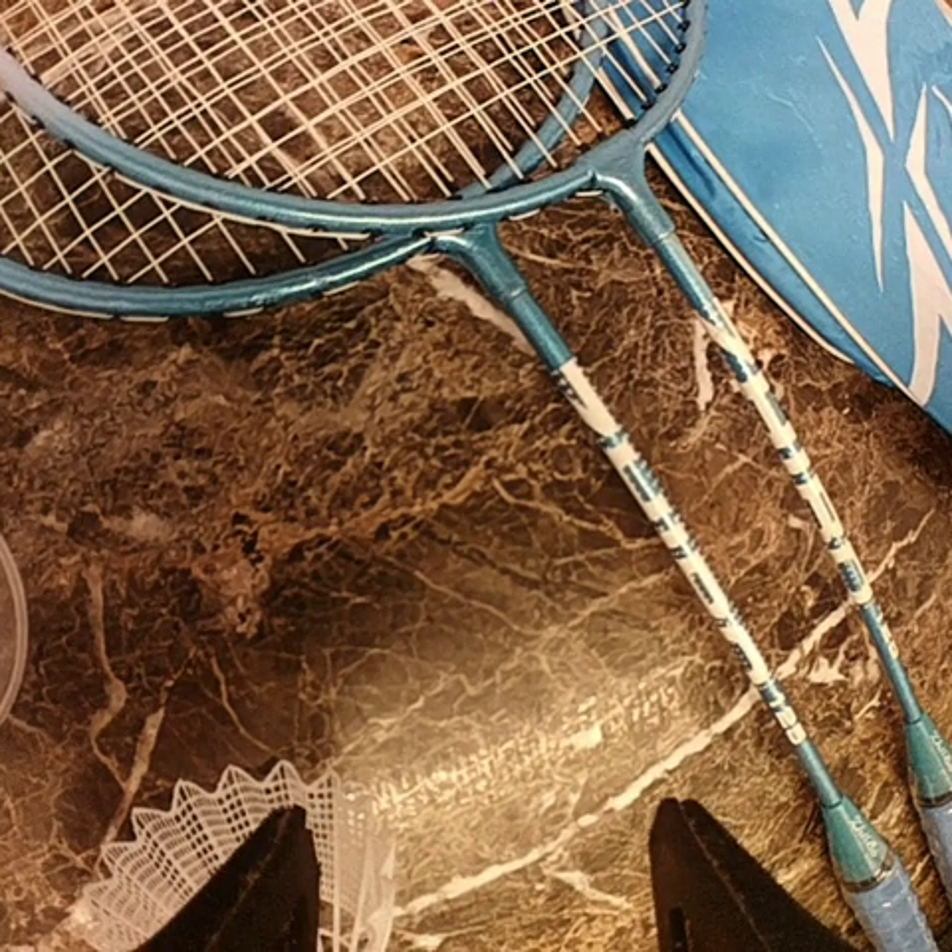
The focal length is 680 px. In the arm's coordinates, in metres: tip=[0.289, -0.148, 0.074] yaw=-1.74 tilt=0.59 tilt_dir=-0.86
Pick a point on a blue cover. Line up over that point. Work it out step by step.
Blue cover: at (847, 143)
Going straight down, the gripper lands at: (379, 721)
Error right in the picture ~ 0.161 m
Error up in the picture ~ 0.173 m
Picture right, in the arm's axes = (cos(yaw), sin(yaw)) = (cos(-1.74), sin(-1.74)) = (-0.168, -0.986)
Picture up, in the arm's axes = (-sin(yaw), cos(yaw)) = (0.986, -0.168)
Move = error right * picture right + error up * picture up = 0.161 * (-0.168, -0.986) + 0.173 * (0.986, -0.168) = (0.144, -0.188) m
New position = tip + move = (0.289, -0.148) + (0.144, -0.188) = (0.433, -0.336) m
Length of the move = sqrt(0.144**2 + (-0.188)**2) = 0.237 m
Lined up before the move (within 0.02 m)? 0.237 >= 0.02, so no
